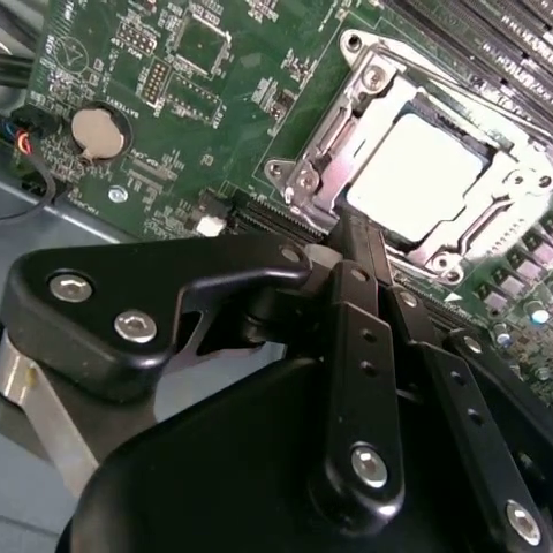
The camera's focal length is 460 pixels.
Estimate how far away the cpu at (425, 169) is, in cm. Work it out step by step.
Real size ≈ 4.3 cm
Endpoints: (385, 226), (450, 135)
Size in the image = √((450 − 385)² + (226 − 135)²) = 112 px
Depth = focal length × real size ÷ size in the image = 460 × 4.3 ÷ 112 = 17.7 cm
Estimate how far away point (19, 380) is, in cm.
7.3
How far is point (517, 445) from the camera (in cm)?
9.6
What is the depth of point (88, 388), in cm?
6.9
